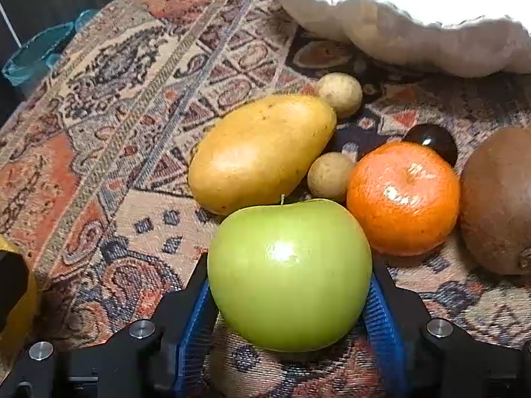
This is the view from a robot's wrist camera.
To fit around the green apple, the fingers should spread 4.6 centimeters.
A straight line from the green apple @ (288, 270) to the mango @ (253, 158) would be 6.4 centimeters long.
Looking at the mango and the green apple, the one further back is the mango.
